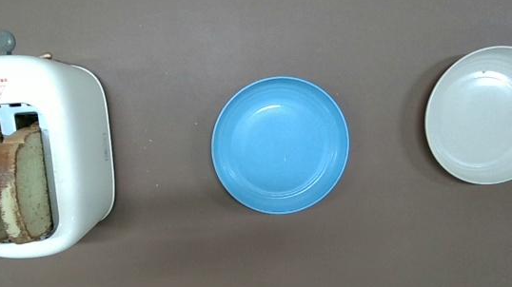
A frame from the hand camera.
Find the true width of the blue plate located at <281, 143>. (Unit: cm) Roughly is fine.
20 cm
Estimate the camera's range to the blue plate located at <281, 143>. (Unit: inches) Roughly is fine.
22 in
